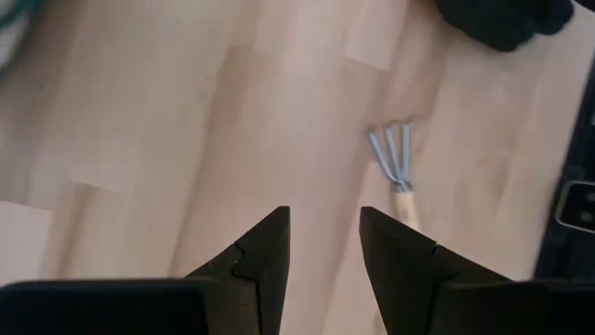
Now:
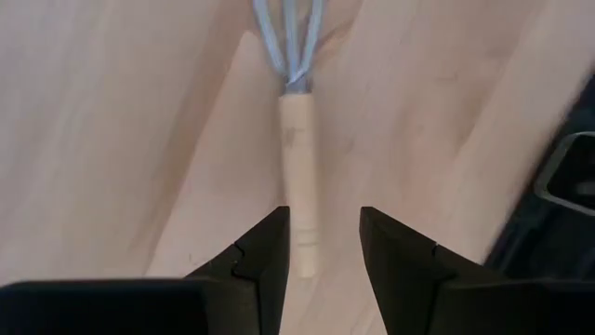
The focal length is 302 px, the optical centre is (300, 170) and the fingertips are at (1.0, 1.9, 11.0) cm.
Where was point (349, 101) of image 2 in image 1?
[430, 187]
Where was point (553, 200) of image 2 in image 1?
[568, 225]
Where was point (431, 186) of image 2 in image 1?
[485, 229]
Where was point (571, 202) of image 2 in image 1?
[579, 226]
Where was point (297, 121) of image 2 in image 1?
[405, 205]
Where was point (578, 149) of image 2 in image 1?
[575, 191]
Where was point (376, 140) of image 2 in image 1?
[448, 207]
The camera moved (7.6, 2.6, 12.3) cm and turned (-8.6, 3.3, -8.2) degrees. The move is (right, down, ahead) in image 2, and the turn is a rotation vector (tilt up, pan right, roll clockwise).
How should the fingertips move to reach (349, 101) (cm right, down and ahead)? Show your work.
In image 1: (430, 187)
Lens distortion: small
Corrected for the turn = (430, 187) rotated by (8.6, -3.3, 8.2) degrees = (409, 159)
Shift in x = 409 - 349 = 60 px
Pixels from centre = 409 - 300 = 109 px
Depth = (focal length * move right - pixels from centre * move ahead) / shift = (302 * 7.6 - 109 * 12.3) / 60 = (2295.2 - 1340.7) / 60 = 954.5 / 60 = 15.9 cm
Right of the camera = (x - centre x) * depth / focal length = (349 - 300) * 15.9 / 302 = 2.6 cm
Down from the camera = (y - centre y) * depth / focal length = (101 - 170) * 15.9 / 302 = -3.6 cm
Offset = (right, down, depth) - fingertips = (2.6, -3.6, 15.9) - (1.0, 1.9, 11.0) = (1.6, -5.5, 4.9) cm
Between the fingers? no
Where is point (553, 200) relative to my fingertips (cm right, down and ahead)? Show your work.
In image 1: (568, 225)
Lens distortion: small
Corrected for the turn = (568, 225) rotated by (8.6, -3.3, 8.2) degrees = (526, 211)
Shift in x = 526 - 553 = -27 px
Pixels from centre = 526 - 300 = 226 px
Depth = (focal length * move right - pixels from centre * move ahead) / shift = (302 * 7.6 - 226 * 12.3) / (-27) = (2295.2 - 2779.8) / (-27) = -484.6 / (-27) = 17.9 cm
Right of the camera: about 15.2 cm
Down from the camera: about 1.8 cm
Offset = (right, down, depth) - fingertips = (15.2, 1.8, 17.9) - (1.0, 1.9, 11.0) = (14.2, -0.1, 6.9) cm
Between the fingers? no
